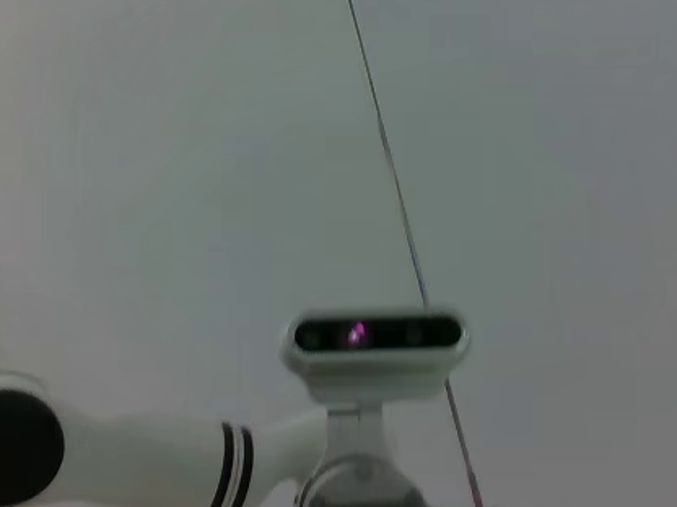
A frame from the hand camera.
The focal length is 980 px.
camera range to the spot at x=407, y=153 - 853 mm
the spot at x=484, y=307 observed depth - 840 mm
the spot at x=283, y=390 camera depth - 827 mm
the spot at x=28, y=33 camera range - 867 mm
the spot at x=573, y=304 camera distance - 840 mm
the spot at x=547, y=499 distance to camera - 821 mm
